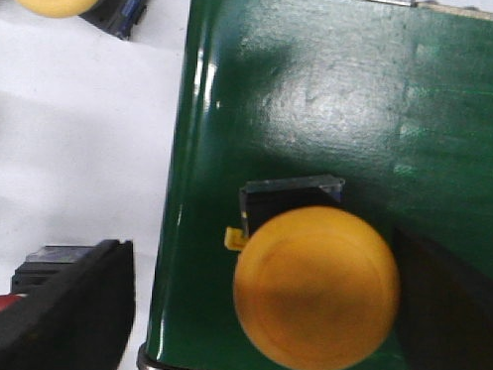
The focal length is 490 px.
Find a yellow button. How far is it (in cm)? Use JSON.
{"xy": [315, 282], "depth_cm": 11.2}
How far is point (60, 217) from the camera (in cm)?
25.5
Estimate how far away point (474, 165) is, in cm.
18.3
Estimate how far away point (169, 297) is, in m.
0.188
